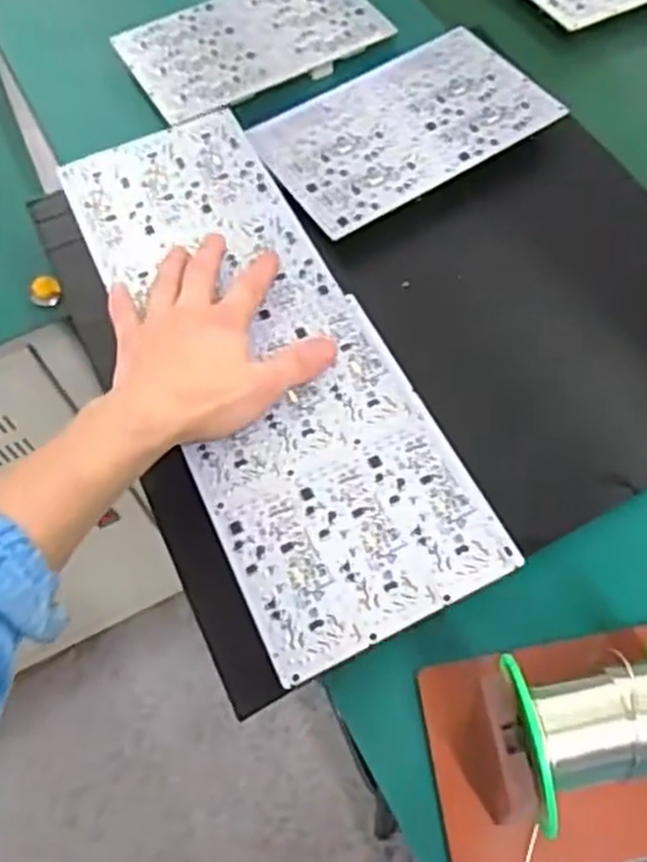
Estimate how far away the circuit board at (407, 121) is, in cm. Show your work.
Edge pixels: (285, 190), (515, 66)
Actual size ≈ 19.8 cm
Apparent size = √((515 - 285)² + (190 - 66)²) = 261 px
Focal length ≈ 760 px
Depth = focal length · actual size / apparent size = 760 · 19.8 / 261 = 57.7 cm
